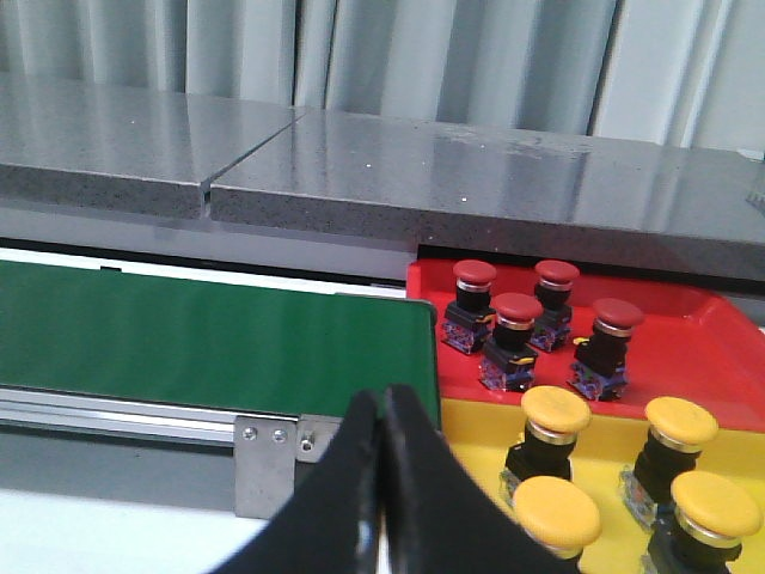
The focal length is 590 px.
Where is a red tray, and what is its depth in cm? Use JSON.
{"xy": [697, 352], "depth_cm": 55.6}
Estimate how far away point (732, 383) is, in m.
0.511
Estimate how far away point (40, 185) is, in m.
0.604
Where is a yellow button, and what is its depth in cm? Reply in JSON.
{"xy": [556, 409], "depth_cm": 32.4}
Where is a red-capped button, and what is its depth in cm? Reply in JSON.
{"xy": [473, 272], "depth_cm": 49.2}
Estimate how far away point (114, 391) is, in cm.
31.6
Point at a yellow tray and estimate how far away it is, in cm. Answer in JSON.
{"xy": [479, 429], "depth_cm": 40.4}
